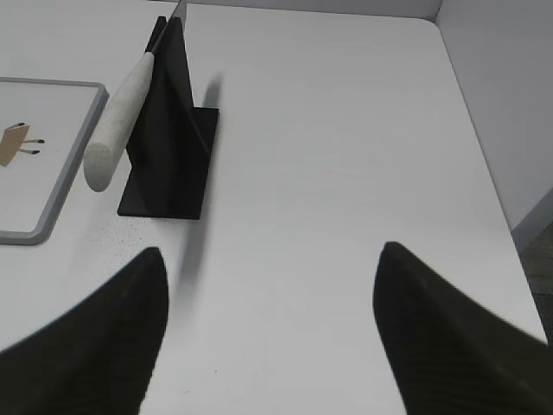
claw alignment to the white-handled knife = left 100 millimeters / up 2 millimeters
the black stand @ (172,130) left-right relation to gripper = left
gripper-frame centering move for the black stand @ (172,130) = left 90 millimeters / down 38 millimeters
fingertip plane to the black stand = 287 millimeters
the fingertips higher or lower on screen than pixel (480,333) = higher
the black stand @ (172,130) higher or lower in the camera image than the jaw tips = higher
